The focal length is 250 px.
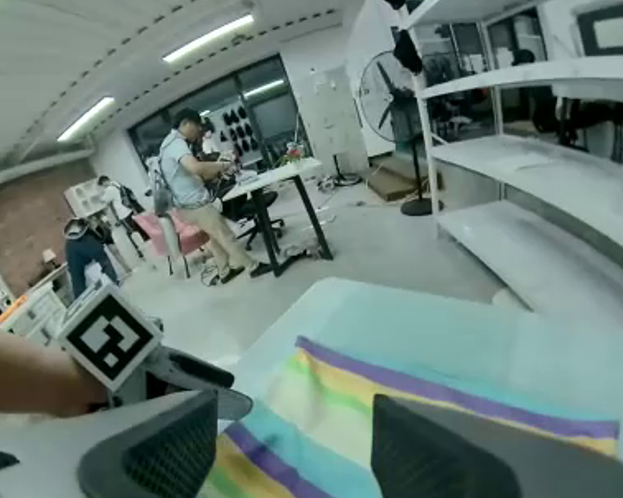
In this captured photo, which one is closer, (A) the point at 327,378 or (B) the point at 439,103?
(A) the point at 327,378

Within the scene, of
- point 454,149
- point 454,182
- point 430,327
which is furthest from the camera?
point 454,182

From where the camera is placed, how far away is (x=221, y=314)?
174.5cm

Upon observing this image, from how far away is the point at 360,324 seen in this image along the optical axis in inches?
15.43

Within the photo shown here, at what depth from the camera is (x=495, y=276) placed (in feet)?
4.12

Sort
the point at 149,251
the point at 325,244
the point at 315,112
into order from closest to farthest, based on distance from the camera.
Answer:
the point at 325,244, the point at 149,251, the point at 315,112

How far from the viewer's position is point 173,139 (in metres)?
1.70

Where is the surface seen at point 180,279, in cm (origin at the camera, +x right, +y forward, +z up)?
(-148.5, 259.2, -32.5)

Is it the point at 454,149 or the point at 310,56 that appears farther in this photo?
the point at 310,56

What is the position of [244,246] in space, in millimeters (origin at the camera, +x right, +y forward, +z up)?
(-745, 2733, 35)

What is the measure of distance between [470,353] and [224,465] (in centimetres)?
33.9

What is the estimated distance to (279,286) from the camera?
1865mm

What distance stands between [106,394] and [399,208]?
262.1cm

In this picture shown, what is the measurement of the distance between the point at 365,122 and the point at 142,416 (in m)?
4.54

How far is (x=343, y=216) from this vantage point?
2.74m

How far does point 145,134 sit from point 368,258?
16.425 ft

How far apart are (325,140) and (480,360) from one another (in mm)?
4259

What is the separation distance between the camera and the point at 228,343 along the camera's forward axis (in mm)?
1436

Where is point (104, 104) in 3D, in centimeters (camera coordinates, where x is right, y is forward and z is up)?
(-276.6, 257.8, 207.3)

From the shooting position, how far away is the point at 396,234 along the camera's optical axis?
2.03 metres

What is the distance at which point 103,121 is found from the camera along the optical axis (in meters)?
3.69

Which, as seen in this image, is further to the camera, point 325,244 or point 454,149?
point 325,244

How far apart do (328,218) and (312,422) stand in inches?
104.12
